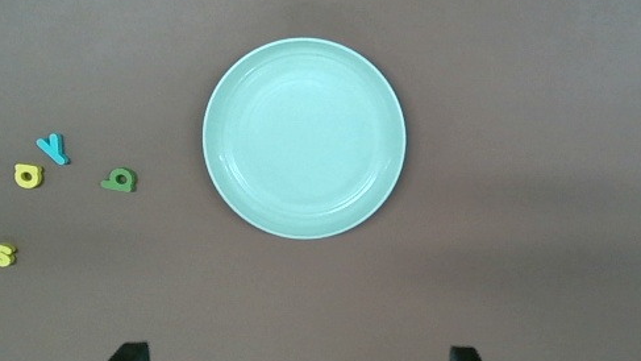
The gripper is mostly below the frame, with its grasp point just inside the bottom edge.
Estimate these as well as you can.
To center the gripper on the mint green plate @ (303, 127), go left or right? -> From what I can see, left.
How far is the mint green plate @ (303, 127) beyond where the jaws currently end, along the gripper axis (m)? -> 0.364 m or so.
